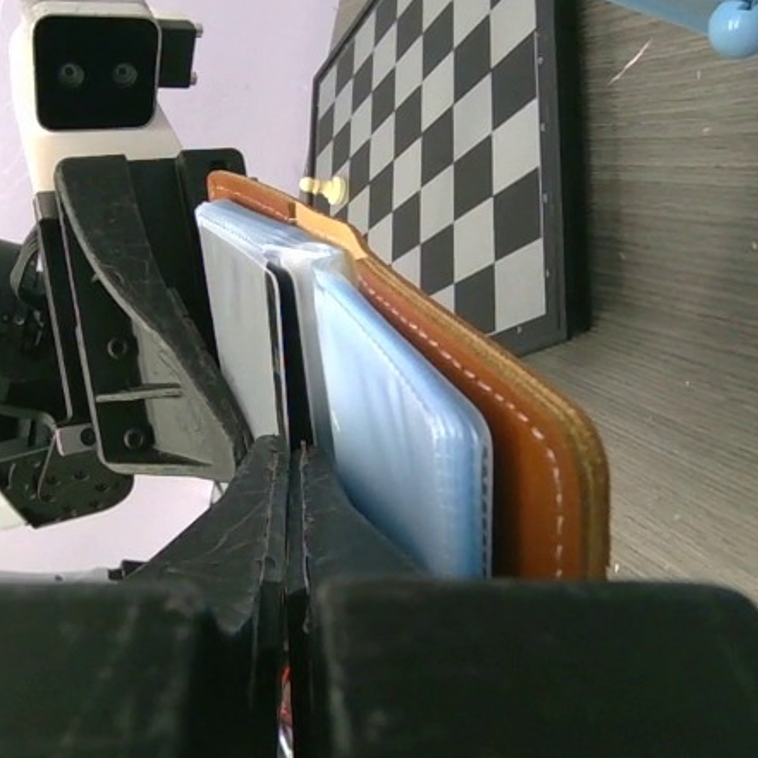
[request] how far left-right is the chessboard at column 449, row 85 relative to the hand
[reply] Around 85 mm right.
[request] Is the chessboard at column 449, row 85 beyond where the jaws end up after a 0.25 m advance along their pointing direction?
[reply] yep
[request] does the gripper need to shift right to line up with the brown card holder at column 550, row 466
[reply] yep
